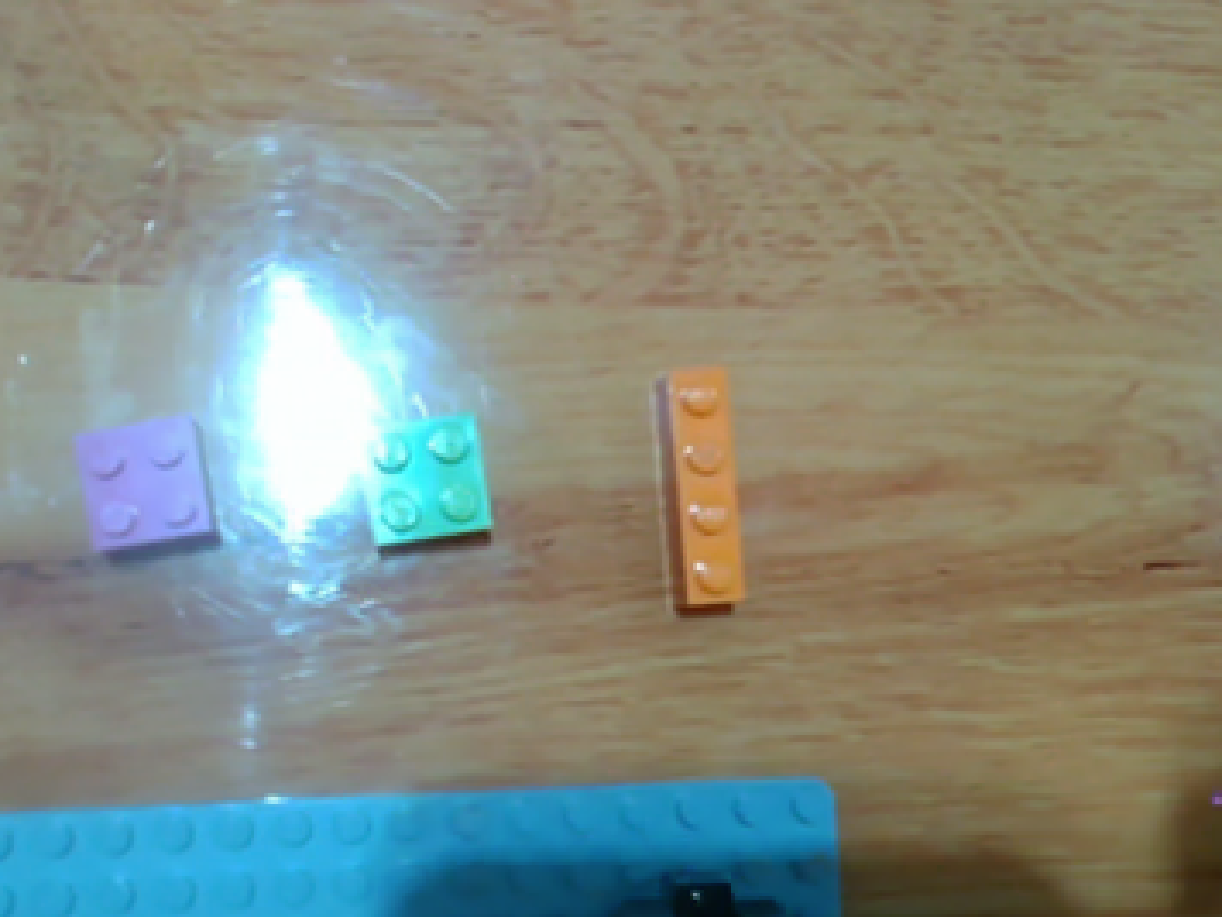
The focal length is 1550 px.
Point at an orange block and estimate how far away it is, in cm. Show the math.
Pixel: (691, 386)
Edge pixels: (690, 368), (711, 604)
Span in the image = √((711 - 690)² + (604 - 368)²) = 237 px
Actual span ≈ 3.3 cm
Distance from the camera = focal length × actual span / span in the image = 1550 × 3.3 / 237 = 21.6 cm
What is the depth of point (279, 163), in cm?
21.7
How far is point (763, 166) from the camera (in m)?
0.221
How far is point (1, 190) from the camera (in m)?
0.215
